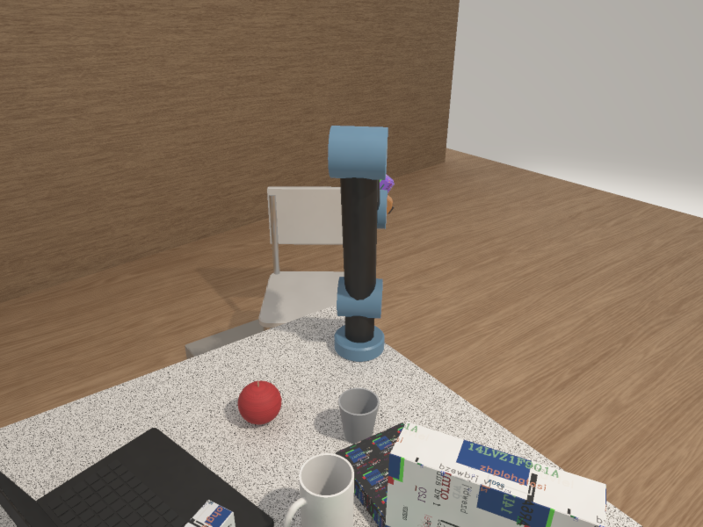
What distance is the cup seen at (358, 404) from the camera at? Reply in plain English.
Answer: The estimated depth of the cup seen at (358, 404) from the camera is 0.94 m.
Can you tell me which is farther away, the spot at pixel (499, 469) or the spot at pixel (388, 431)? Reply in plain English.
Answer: Between the spot at pixel (388, 431) and the spot at pixel (499, 469), the one that lies farther from the camera is the spot at pixel (388, 431).
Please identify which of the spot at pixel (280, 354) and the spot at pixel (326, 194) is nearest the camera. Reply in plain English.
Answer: Between the spot at pixel (280, 354) and the spot at pixel (326, 194), the one closer to the camera is the spot at pixel (280, 354).
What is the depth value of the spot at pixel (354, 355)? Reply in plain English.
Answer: Relative to the camera, the spot at pixel (354, 355) sits at a depth of 1.12 m.
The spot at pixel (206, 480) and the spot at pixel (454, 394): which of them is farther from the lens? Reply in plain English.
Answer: Seen from the camera, of the spot at pixel (206, 480) and the spot at pixel (454, 394) the further one is the spot at pixel (454, 394).
